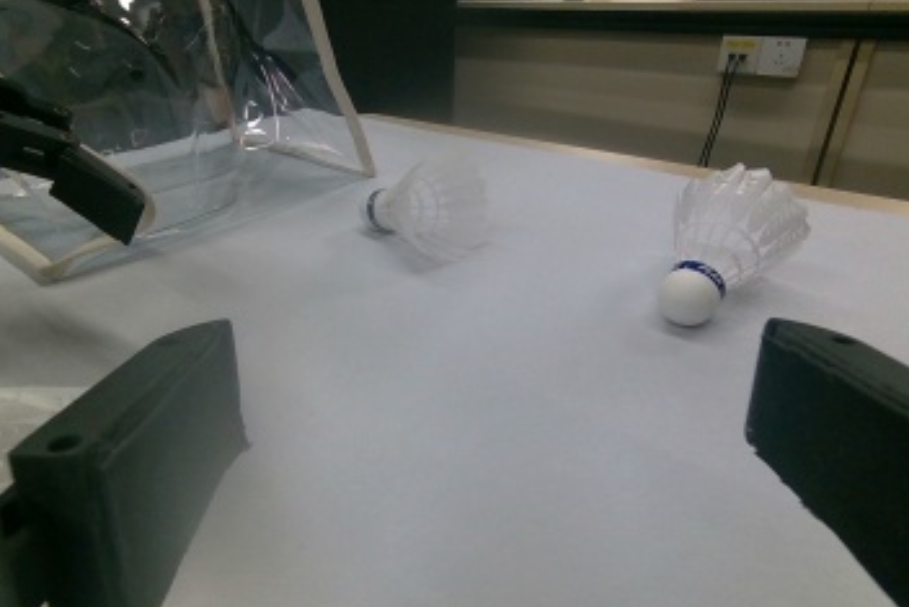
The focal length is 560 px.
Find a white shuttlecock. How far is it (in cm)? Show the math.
Location: (742, 228)
Opposite edges: (664, 279), (783, 183)
Size in the image = √((783 - 664)² + (279 - 183)²) = 153 px
True size ≈ 7.4 cm
Distance = focal length × true size / size in the image = 560 × 7.4 / 153 = 27.1 cm
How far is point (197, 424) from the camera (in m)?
0.075
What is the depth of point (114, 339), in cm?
26.1
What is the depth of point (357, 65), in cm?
122.0
